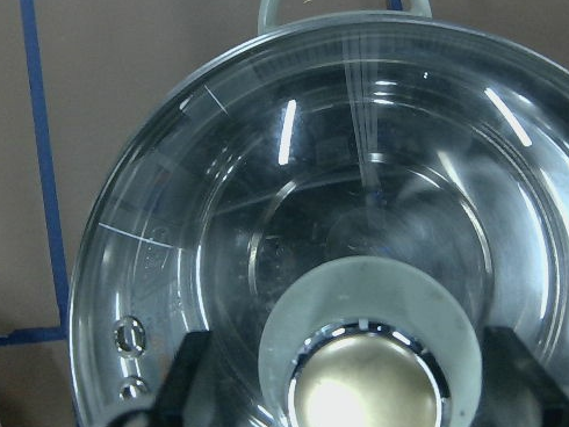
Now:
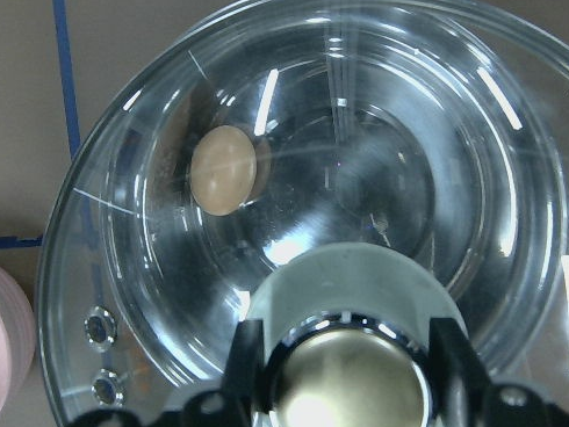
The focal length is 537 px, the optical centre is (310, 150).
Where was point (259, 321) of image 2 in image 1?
moved
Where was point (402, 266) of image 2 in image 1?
moved
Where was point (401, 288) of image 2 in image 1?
moved
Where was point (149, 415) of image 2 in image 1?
out of view
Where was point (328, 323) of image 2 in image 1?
moved
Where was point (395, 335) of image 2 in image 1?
moved
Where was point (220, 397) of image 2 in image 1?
on the gripper
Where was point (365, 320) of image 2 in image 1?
moved
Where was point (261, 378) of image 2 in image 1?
moved
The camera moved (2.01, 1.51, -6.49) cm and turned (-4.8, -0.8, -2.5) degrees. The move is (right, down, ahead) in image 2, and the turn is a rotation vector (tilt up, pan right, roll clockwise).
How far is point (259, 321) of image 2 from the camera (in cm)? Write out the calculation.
In image 1: it moved, so can't triangulate
Depth: about 15.2 cm
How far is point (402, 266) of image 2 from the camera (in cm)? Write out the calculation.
In image 1: it moved, so can't triangulate
Depth: about 16.2 cm
